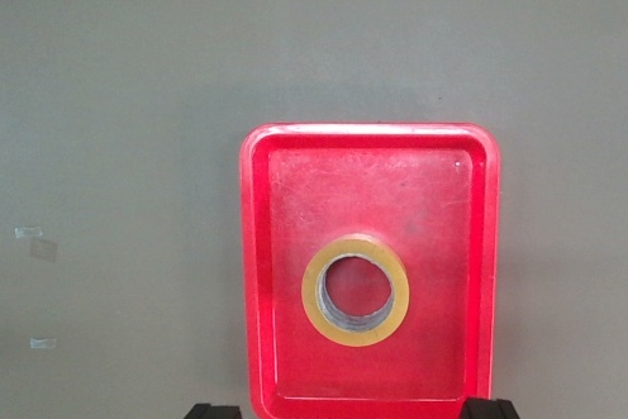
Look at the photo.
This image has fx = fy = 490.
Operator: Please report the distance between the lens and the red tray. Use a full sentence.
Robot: In this image, the depth of the red tray is roughly 21.0 in.
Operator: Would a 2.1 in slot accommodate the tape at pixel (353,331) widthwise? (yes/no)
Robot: No
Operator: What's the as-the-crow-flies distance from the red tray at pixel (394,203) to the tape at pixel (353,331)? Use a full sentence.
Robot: A string stretched from the red tray at pixel (394,203) to the tape at pixel (353,331) would measure 5.7 in.
